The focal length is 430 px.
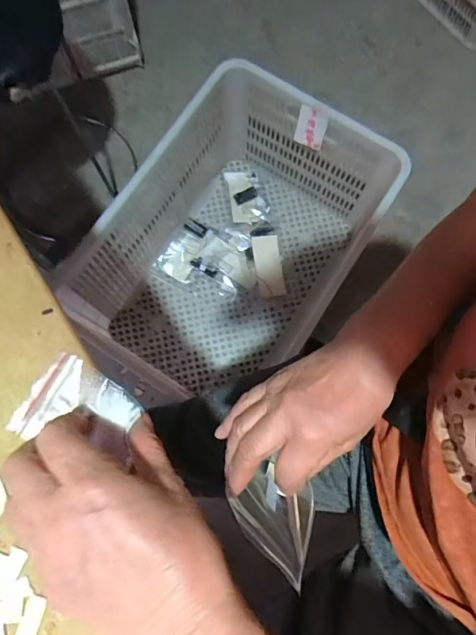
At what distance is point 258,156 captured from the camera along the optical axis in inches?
44.50

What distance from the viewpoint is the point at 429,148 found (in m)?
1.210

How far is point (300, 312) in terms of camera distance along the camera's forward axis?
1071 mm

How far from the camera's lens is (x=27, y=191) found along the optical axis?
1.070 meters

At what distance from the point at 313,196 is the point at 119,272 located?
1.752 feet

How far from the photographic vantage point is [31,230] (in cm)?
110.6

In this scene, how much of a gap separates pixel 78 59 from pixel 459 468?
1283mm

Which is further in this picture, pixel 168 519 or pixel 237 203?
pixel 237 203

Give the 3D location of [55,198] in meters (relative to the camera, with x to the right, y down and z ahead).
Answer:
(-0.466, -0.303, 1.106)

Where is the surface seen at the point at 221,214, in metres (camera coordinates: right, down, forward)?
(-0.044, -0.265, 1.120)

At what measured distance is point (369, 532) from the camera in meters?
0.442

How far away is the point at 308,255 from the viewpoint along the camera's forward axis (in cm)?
112.1

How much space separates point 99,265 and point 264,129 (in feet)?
1.724

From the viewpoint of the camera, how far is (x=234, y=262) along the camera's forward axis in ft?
3.562

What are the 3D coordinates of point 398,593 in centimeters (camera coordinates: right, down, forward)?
(15.8, 27.1, 42.6)

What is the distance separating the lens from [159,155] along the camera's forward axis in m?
0.830

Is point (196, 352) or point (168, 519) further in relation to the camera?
point (196, 352)

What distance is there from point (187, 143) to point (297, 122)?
0.232 meters

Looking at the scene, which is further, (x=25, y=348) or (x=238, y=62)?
(x=238, y=62)

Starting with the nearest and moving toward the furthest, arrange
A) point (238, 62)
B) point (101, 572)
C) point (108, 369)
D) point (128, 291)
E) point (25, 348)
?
point (101, 572), point (25, 348), point (108, 369), point (238, 62), point (128, 291)

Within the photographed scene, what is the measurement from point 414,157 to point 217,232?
0.601m

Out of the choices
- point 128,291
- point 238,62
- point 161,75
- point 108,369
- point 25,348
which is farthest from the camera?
point 161,75

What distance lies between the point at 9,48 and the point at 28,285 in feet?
2.709
